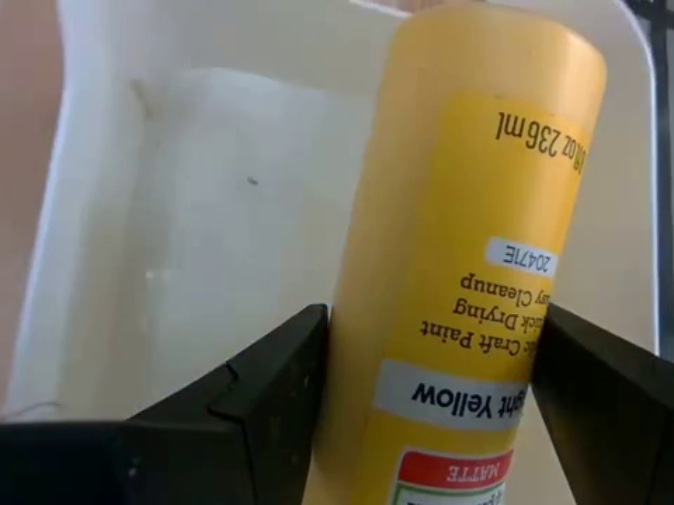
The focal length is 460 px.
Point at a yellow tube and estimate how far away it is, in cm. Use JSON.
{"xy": [471, 253], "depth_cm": 7.9}
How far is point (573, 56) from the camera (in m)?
0.081
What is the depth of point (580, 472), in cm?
8.1
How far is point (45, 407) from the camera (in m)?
0.135
